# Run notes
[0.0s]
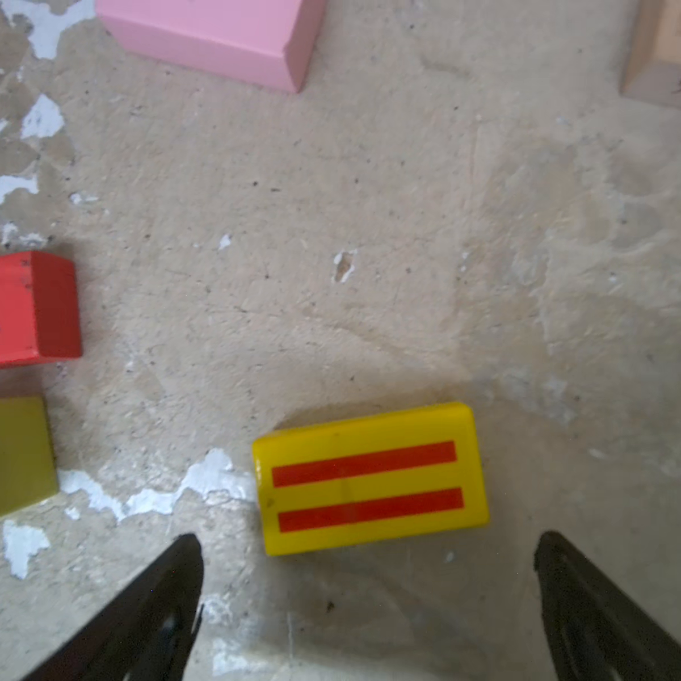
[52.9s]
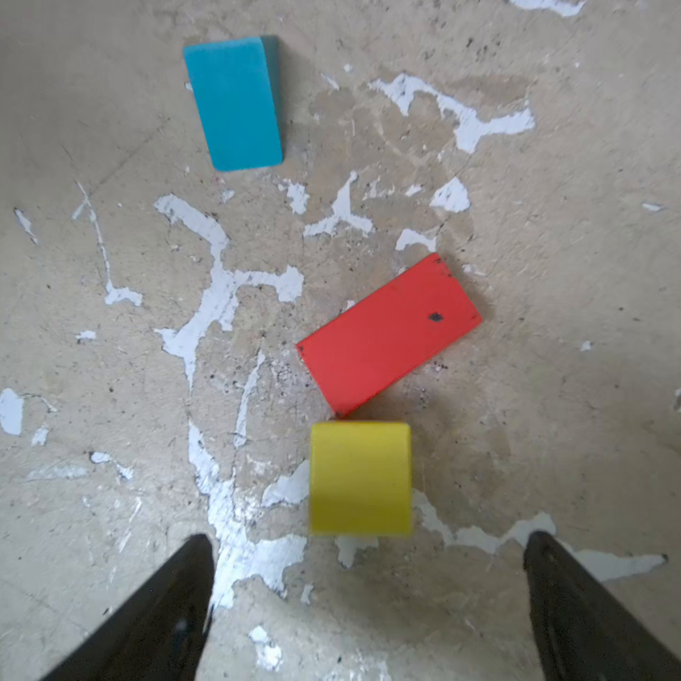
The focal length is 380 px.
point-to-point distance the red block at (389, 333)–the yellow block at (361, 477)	2 inches
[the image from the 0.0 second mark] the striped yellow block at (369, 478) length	2 inches
